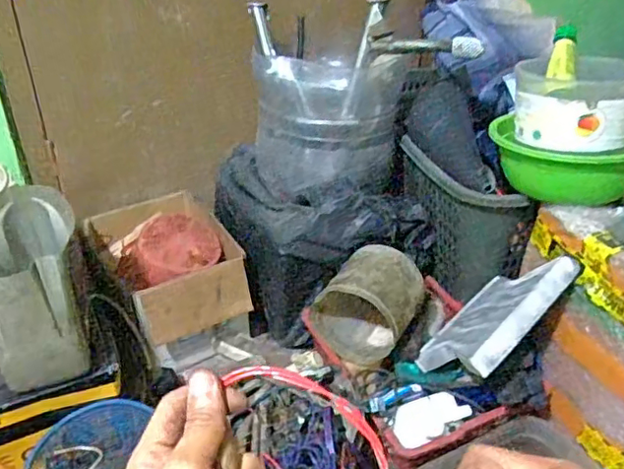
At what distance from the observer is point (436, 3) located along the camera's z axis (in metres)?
1.091

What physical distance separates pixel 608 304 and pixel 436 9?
0.634 meters

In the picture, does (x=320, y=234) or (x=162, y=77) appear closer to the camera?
(x=320, y=234)

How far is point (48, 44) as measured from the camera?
37.54 inches

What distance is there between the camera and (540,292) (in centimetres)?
74.5

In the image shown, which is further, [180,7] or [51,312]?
[180,7]

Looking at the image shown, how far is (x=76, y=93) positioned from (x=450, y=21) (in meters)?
0.670

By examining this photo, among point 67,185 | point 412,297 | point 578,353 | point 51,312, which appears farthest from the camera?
point 67,185

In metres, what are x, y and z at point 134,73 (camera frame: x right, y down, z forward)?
(-0.318, -0.288, 1.057)

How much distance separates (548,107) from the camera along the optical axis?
74.4 cm

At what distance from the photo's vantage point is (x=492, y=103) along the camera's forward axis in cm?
96.1

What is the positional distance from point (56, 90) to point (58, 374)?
0.492 m

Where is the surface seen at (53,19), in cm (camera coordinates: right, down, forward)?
(-41.2, -34.3, 94.3)

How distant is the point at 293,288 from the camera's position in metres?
1.000

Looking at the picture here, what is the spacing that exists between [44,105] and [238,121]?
35.4 centimetres

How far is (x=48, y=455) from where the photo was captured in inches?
30.52

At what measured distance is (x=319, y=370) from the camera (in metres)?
0.819

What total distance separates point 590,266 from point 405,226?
351mm

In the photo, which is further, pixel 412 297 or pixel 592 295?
pixel 412 297

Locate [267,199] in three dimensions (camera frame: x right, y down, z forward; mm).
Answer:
(-78, -61, 1029)

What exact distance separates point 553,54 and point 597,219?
0.789ft

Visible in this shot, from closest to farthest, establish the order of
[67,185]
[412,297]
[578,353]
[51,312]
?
[51,312] → [578,353] → [412,297] → [67,185]

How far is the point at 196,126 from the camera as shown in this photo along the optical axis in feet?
3.745
